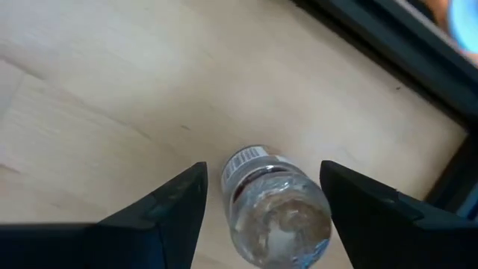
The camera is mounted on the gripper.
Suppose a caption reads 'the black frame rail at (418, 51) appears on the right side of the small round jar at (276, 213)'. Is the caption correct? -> yes
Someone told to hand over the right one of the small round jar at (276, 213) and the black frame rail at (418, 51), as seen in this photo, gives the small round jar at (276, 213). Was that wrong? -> yes
